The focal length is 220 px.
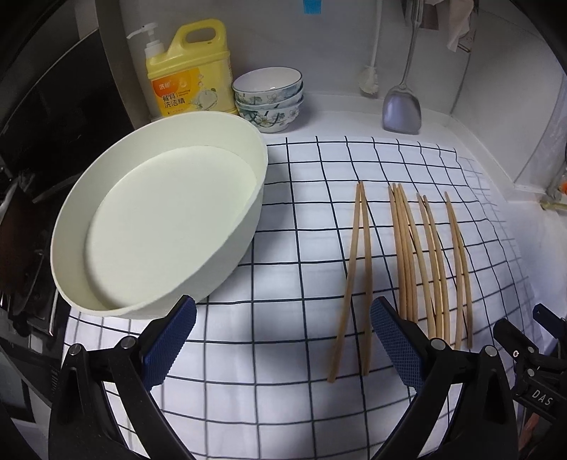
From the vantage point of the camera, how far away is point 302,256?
223mm

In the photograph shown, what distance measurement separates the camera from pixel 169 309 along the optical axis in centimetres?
14.6

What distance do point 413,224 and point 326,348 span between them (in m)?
0.181

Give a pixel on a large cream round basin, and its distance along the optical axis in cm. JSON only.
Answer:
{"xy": [152, 226], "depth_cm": 22.1}

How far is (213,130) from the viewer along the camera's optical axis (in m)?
0.271

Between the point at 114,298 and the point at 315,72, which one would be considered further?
the point at 315,72

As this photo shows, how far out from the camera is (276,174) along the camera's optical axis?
0.952 feet

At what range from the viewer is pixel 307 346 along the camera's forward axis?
0.174 meters

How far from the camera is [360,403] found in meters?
0.142

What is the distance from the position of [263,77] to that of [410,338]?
413 mm

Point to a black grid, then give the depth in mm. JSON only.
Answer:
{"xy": [301, 230], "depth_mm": 240}

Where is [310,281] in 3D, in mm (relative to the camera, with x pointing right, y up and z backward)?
(26, -44, -208)

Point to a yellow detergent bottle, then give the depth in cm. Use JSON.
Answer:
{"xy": [187, 67], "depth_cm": 23.3}

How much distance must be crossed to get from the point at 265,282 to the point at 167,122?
27.8cm

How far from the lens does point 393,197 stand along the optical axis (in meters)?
0.264

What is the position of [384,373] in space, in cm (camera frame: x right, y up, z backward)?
(9.2, -12.5, -15.5)

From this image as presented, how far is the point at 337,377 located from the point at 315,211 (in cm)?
18.2

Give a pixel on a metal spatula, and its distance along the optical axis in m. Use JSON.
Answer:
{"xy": [402, 109], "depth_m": 0.312}

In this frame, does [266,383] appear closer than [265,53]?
Yes

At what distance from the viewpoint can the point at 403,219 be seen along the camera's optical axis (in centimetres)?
24.4

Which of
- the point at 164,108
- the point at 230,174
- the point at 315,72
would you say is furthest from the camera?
the point at 315,72
